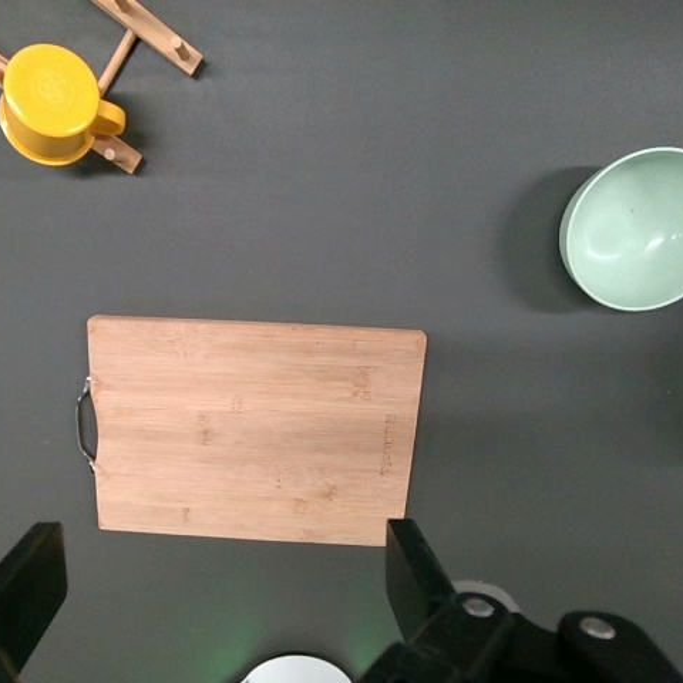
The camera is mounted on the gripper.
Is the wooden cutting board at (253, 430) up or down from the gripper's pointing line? Down.
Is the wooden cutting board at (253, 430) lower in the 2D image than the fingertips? No.
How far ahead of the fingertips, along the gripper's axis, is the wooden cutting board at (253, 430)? Around 15.7 inches.
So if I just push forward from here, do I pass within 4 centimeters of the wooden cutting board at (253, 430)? No.
